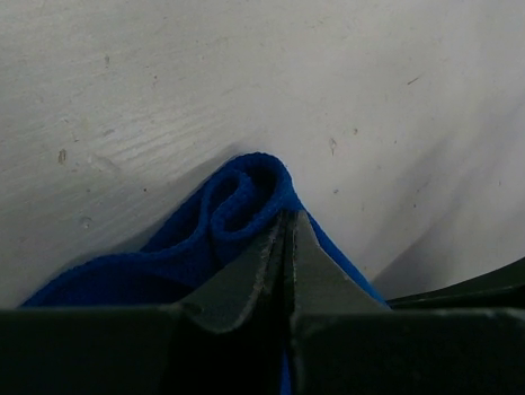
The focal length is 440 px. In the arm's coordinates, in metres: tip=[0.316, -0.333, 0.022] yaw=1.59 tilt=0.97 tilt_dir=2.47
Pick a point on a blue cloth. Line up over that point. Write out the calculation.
Blue cloth: at (234, 207)
Where the gripper would land: (262, 206)
Gap right in the image ~ -0.020 m
Gap up in the image ~ 0.006 m
Image right, in the arm's axes = (cos(yaw), sin(yaw)) = (cos(1.59), sin(1.59)) = (-0.019, 1.000)
Image up, in the arm's axes = (-sin(yaw), cos(yaw)) = (-1.000, -0.019)
Move = gap right * image right + gap up * image up = -0.020 * (-0.019, 1.000) + 0.006 * (-1.000, -0.019) = (-0.006, -0.020) m
Target = tip + move = (0.316, -0.333) + (-0.006, -0.020) = (0.310, -0.353) m
Distance to move = sqrt((-0.006)**2 + (-0.020)**2) = 0.021 m
Already lined up (within 0.02 m)? 0.021 >= 0.02, so no
